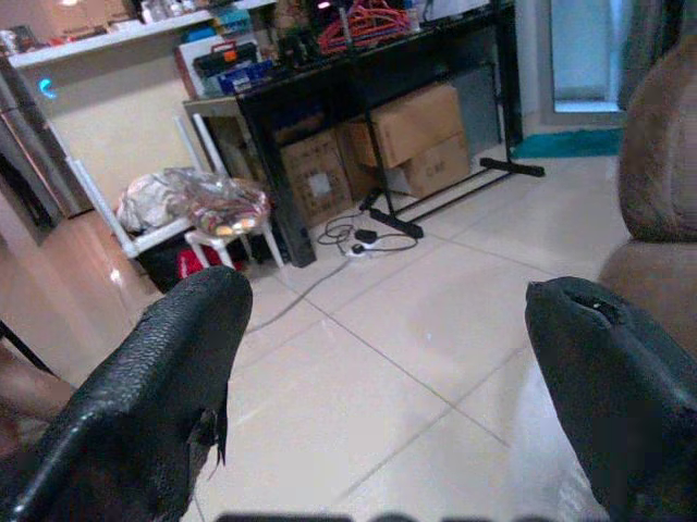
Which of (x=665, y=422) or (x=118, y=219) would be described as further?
(x=118, y=219)

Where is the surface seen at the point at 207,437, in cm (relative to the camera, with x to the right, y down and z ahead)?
(-2.4, 2.9, 7.1)

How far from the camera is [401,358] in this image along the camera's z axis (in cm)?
117.0

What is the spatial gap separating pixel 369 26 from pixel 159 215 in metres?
1.078

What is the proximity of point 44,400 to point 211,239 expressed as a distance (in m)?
0.752

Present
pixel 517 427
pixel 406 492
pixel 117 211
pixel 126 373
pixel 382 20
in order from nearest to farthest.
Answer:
pixel 126 373 < pixel 517 427 < pixel 406 492 < pixel 382 20 < pixel 117 211

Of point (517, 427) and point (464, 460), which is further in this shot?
point (464, 460)

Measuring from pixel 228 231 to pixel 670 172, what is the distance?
4.223 ft

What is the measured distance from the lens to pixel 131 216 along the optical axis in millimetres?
1771

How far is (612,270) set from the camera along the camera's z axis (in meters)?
0.691

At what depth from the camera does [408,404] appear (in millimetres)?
1038

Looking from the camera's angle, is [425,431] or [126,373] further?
[425,431]

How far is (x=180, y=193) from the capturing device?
1.626 meters

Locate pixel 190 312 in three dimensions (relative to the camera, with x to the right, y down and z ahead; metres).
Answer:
(-0.026, 0.008, 0.071)

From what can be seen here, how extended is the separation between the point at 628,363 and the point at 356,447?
99.1 cm

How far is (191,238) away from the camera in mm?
1683

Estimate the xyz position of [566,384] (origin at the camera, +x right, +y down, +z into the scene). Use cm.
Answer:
(3.9, 2.3, 8.1)

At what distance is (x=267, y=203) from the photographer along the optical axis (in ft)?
5.293

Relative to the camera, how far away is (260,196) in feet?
5.262

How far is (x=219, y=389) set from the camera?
7.7 cm

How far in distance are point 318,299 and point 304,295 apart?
7.0 cm

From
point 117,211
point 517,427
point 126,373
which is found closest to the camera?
point 126,373

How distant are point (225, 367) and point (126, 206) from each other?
192.6 centimetres
